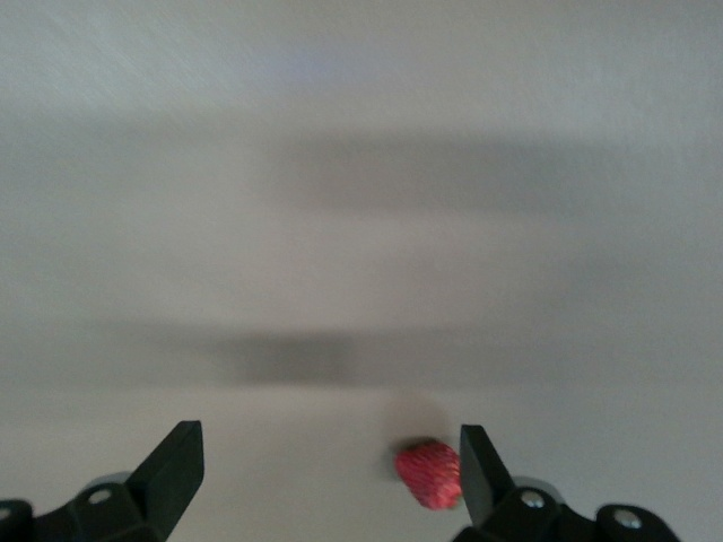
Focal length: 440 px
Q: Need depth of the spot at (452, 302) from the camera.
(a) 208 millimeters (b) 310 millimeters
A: a
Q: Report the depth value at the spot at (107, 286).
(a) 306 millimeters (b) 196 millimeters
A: b
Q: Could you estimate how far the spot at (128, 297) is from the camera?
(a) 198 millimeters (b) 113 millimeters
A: a
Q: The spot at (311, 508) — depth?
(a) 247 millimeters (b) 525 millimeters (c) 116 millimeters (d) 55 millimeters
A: a
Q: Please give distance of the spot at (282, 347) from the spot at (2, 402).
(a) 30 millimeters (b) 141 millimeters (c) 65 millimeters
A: b
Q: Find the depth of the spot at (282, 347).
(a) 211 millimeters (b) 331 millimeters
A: a
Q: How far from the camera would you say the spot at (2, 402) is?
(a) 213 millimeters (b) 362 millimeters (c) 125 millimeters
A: a
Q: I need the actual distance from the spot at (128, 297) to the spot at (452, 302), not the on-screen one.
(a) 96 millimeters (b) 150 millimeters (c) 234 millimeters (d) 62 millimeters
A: b
